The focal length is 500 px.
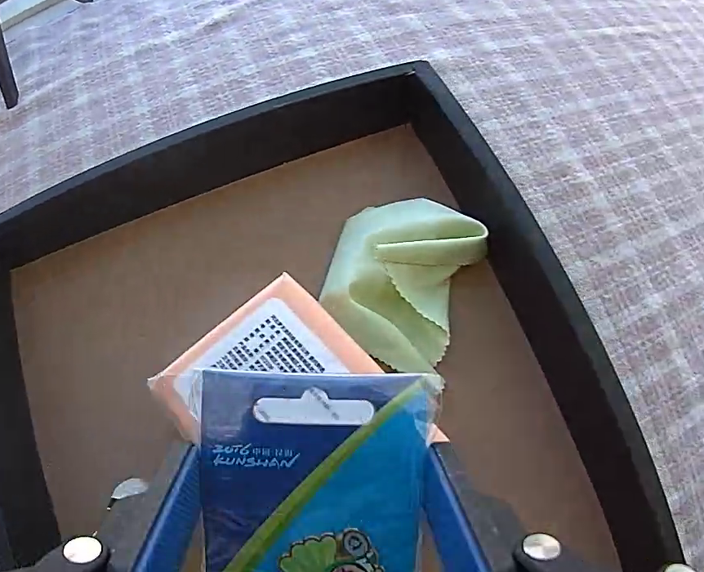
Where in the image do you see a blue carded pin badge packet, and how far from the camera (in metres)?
(314, 545), 0.106 metres

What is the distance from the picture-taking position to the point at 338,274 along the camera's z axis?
0.861 feet

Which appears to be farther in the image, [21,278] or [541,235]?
[21,278]

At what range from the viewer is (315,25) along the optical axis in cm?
37.6

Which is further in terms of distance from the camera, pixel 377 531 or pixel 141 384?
pixel 141 384

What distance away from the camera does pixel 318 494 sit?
0.107 metres

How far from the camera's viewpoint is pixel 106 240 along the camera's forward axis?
0.959 feet

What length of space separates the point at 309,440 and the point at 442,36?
365mm

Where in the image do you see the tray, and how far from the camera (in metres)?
[514,234], 0.253 metres

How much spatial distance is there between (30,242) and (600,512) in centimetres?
37.6

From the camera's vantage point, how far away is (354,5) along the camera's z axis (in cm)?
38.8

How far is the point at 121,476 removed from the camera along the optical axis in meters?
0.236

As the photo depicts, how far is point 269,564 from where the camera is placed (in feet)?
0.343

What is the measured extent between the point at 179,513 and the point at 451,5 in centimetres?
44.0

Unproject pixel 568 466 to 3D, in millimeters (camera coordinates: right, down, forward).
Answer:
(118, 95, 241)

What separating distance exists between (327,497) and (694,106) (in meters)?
0.458

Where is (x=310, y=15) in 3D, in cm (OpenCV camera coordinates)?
(-3.1, -22.9, 38.2)

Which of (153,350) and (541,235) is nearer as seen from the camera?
(541,235)

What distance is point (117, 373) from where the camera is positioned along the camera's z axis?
25.9 centimetres
